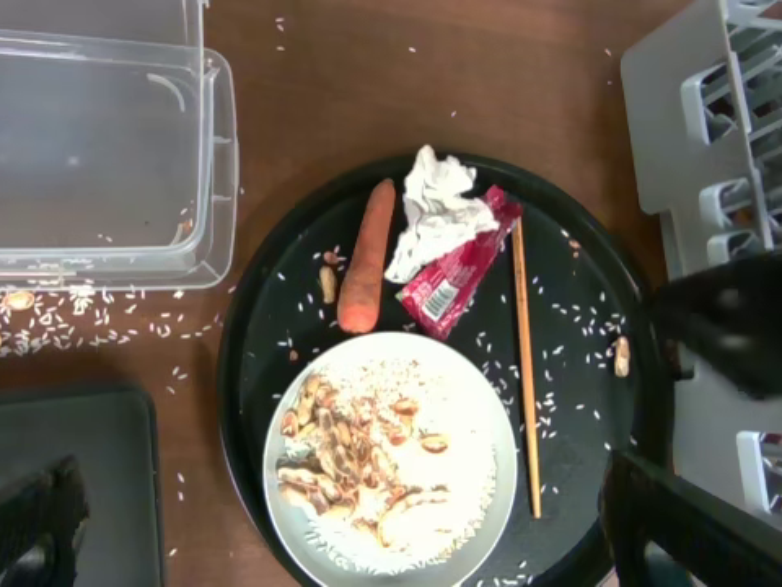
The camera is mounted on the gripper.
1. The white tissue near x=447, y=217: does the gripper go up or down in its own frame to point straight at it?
down
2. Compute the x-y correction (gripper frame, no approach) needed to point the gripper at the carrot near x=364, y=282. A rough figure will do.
right by 1 cm; down by 9 cm
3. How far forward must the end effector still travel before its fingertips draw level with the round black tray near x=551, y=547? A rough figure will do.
21 cm
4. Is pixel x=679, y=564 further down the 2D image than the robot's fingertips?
yes
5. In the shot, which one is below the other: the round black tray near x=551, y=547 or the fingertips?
the round black tray near x=551, y=547
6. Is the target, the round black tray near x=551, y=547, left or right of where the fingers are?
right
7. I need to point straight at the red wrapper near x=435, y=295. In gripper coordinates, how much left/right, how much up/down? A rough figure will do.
right by 7 cm; down by 11 cm
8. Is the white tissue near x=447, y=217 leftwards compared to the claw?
no
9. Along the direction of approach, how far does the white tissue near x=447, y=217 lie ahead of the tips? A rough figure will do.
32 cm
